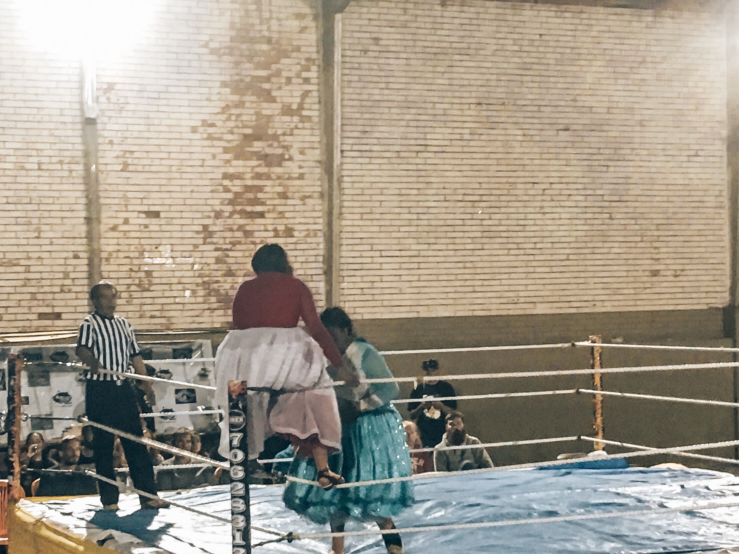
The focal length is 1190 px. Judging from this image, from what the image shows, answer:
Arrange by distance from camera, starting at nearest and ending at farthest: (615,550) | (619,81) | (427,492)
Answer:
(615,550)
(427,492)
(619,81)

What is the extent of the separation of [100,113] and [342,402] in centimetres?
687

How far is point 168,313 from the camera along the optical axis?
12080 millimetres

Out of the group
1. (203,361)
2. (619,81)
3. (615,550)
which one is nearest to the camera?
(615,550)

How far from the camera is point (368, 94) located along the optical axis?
41.7 feet

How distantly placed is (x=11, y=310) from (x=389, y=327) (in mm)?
3853

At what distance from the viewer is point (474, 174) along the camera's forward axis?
42.9 feet

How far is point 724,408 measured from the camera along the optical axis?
46.3 ft

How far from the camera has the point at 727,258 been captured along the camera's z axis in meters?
14.1

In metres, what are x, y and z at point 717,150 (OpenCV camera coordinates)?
(4.12, -1.50, 14.01)

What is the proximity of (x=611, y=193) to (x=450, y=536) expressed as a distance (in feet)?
27.4

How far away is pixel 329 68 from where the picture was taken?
41.4ft

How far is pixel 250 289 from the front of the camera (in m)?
5.53

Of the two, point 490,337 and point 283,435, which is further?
point 490,337

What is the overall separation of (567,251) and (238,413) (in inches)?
366

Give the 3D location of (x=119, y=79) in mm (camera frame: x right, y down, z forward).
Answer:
(-2447, -1935, 11921)

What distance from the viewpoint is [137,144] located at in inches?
471

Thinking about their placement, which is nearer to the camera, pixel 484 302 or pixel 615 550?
pixel 615 550

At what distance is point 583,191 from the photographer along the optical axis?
13.5 m

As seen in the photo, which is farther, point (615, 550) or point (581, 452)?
point (581, 452)

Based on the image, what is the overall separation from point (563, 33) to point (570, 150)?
1325mm

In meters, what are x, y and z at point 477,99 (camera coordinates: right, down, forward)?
(1.19, -1.94, 13.11)

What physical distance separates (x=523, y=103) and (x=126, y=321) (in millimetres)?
7228
